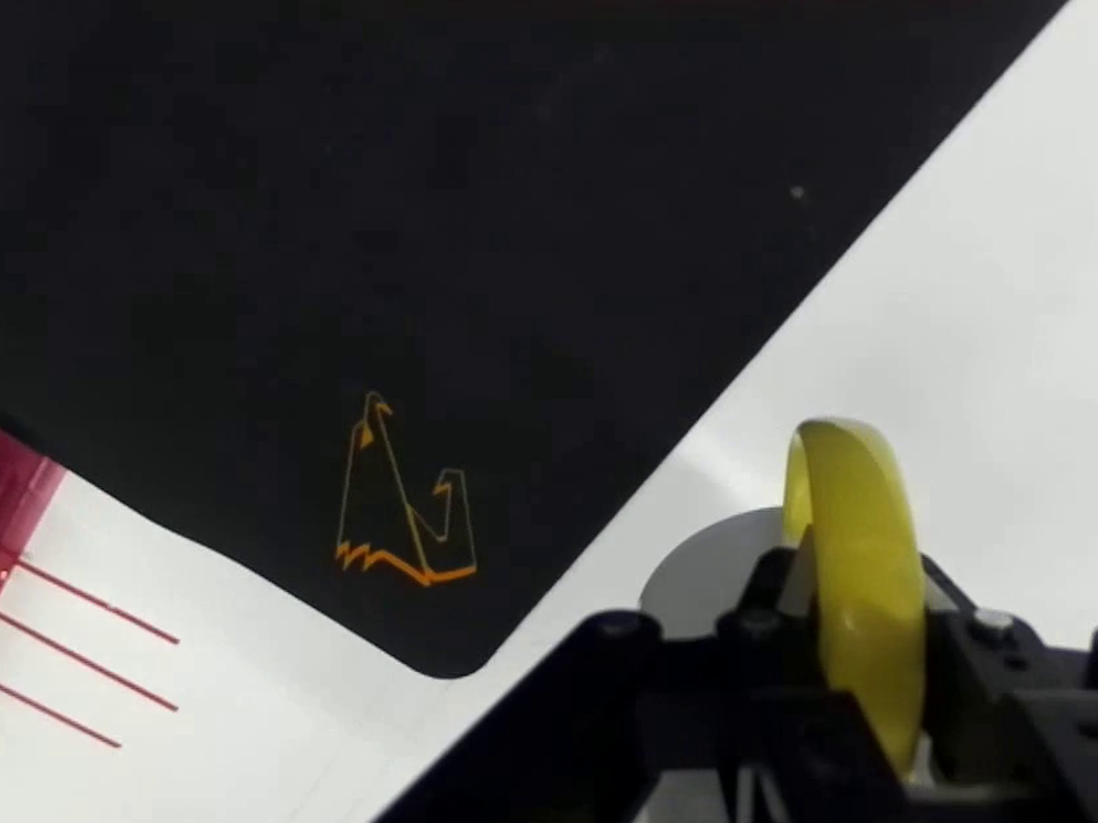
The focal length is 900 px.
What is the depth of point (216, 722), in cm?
33.0
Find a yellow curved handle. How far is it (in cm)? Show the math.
Location: (843, 494)
Endpoints: (819, 606), (923, 583)
Size in the image = sqrt((923 - 819)^2 + (606 - 583)^2) = 107 px
Physical size: about 1.6 cm
Distance = focal length * physical size / size in the image = 900 * 1.6 / 107 = 13.5 cm
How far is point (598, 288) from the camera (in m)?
0.243
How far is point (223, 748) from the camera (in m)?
0.336
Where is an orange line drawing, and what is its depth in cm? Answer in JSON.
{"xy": [447, 540], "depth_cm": 28.3}
